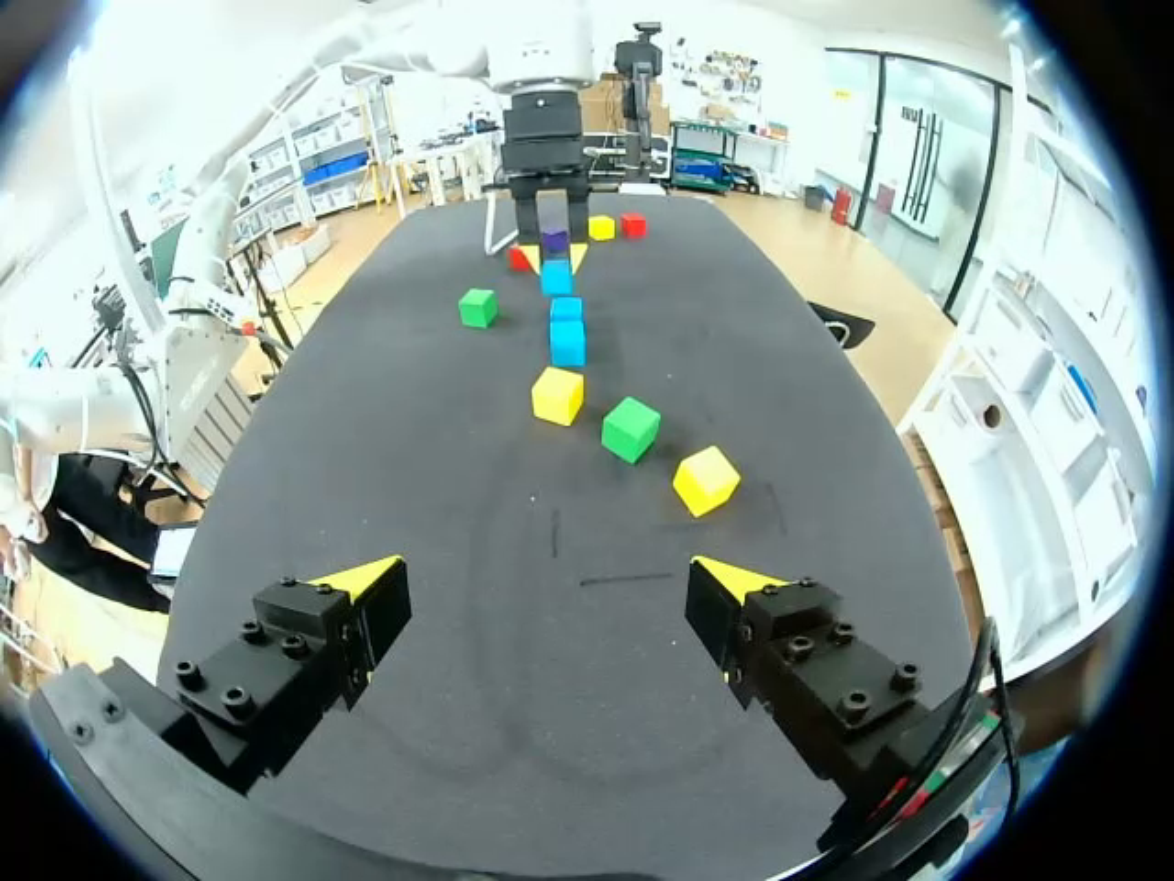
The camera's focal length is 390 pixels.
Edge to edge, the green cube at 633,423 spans 0.035 meters.
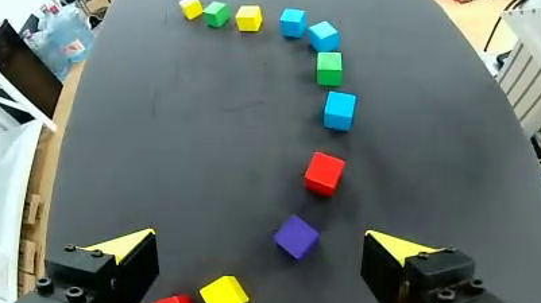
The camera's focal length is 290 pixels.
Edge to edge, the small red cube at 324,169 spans 0.032 meters.
